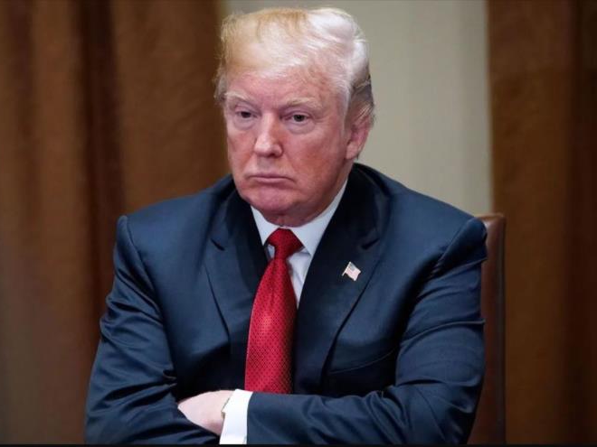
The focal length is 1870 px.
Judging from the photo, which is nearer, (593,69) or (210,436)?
(210,436)

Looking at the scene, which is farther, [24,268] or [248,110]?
[24,268]

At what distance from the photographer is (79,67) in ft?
18.4

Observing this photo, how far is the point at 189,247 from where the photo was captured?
3848 millimetres

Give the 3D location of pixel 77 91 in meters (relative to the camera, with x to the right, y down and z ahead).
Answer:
(-0.66, -0.40, 5.61)

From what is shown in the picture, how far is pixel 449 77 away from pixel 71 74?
122 centimetres

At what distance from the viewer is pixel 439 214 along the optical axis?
3.89m

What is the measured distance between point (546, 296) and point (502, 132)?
52cm

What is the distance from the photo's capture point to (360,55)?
367 centimetres

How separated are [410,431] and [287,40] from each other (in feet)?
2.51

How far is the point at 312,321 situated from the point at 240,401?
37 cm

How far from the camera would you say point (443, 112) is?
598cm

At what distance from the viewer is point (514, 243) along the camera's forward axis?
5729mm

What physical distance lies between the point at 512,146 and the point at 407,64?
1.60ft

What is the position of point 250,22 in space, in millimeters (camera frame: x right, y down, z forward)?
(-94, -390, 3606)

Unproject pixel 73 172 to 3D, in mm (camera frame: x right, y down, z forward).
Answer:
(-678, -155, 5631)

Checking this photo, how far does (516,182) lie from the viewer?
225 inches

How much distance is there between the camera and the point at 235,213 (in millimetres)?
3931

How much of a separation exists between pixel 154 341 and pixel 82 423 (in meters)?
2.20

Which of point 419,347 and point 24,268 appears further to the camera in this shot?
point 24,268

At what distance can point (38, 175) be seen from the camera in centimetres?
570
